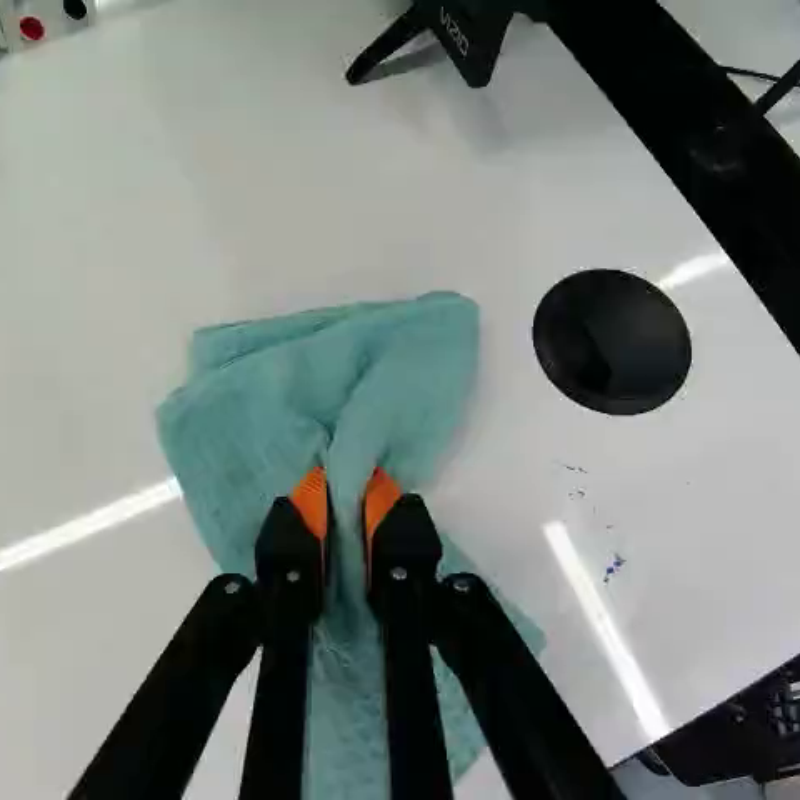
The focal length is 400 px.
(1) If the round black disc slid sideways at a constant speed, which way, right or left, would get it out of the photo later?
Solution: left
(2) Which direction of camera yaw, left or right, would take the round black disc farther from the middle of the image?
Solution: left
